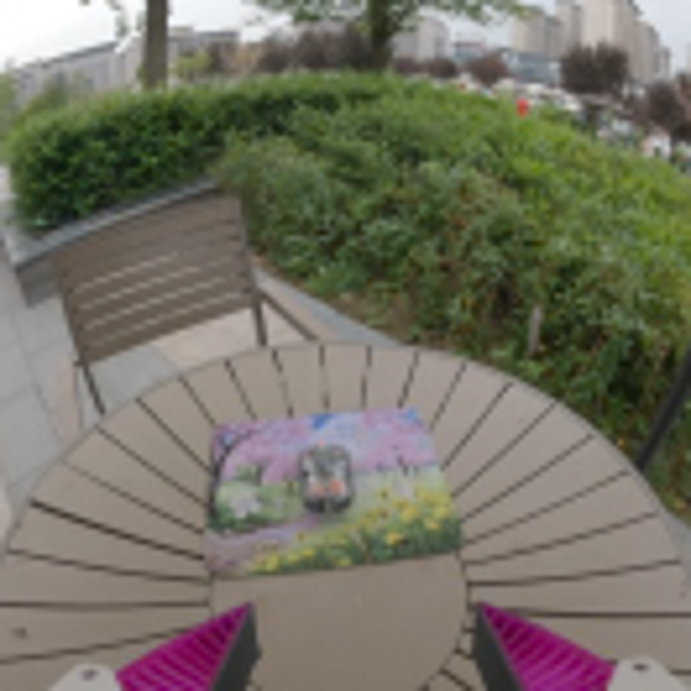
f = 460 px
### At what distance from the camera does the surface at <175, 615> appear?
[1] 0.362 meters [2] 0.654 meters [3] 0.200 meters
1

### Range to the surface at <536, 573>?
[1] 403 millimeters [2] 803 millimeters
1

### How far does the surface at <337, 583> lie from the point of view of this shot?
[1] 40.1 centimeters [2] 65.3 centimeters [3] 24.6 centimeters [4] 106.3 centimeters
1

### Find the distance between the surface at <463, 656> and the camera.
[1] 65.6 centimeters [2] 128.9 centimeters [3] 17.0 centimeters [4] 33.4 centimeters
4

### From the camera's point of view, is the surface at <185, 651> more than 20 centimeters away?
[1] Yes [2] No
2

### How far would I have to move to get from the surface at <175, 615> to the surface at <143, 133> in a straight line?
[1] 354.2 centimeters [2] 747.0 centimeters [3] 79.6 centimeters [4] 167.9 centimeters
1

